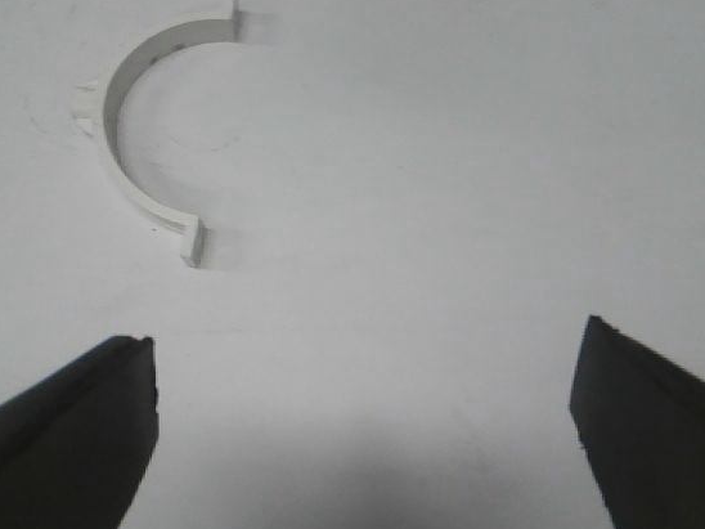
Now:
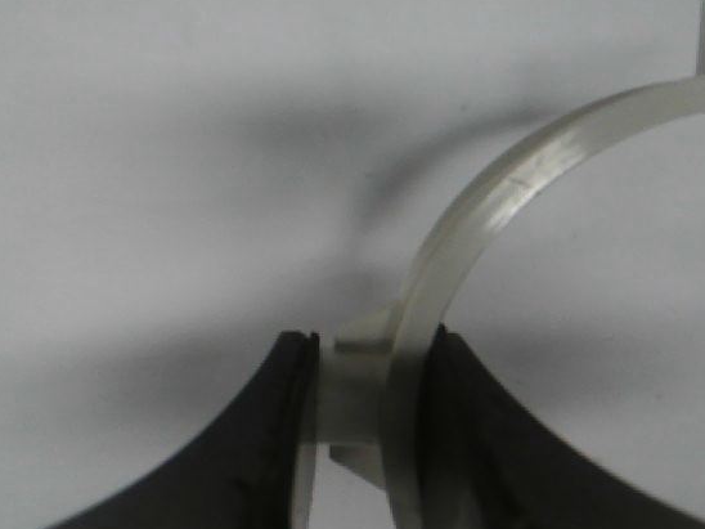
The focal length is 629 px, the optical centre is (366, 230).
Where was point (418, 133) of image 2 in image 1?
[637, 106]
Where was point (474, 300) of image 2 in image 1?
[667, 193]
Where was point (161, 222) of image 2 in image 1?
[502, 124]
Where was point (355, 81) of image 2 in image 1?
[605, 78]
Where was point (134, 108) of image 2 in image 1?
[497, 72]
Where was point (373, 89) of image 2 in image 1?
[614, 83]
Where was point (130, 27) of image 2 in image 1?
[499, 40]
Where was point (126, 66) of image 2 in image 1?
[496, 55]
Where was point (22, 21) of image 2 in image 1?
[452, 30]
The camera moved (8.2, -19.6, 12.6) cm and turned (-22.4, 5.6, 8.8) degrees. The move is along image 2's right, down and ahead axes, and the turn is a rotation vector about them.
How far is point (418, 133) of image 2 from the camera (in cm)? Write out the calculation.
Match in image 1: (637, 106)
Lens distortion: small
Corrected for the turn = (637, 106) rotated by (22.4, -5.6, -8.8) degrees = (564, -220)
Parallax in y = -220 − 133 = -353 px
Pixels from centre = -220 − 230 = -450 px
Depth = (focal length × move down − pixels from centre × move ahead) ÷ parallax = (629 × (-19.6) − (-450) × 12.6) ÷ (-353) = (-12328.4 − (-5670)) ÷ (-353) = -6658.4 ÷ (-353) = 18.9 cm
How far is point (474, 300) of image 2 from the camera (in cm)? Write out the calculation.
Match in image 1: (667, 193)
Lens distortion: small
Corrected for the turn = (667, 193) rotated by (22.4, -5.6, -8.8) degrees = (595, -112)
Parallax in y = -112 − 300 = -412 px
Pixels from centre = -112 − 230 = -342 px
Depth = (focal length × move down − pixels from centre × move ahead) ÷ parallax = (629 × (-19.6) − (-342) × 12.6) ÷ (-412) = (-12328.4 − (-4309.2)) ÷ (-412) = -8019.2 ÷ (-412) = 19.5 cm
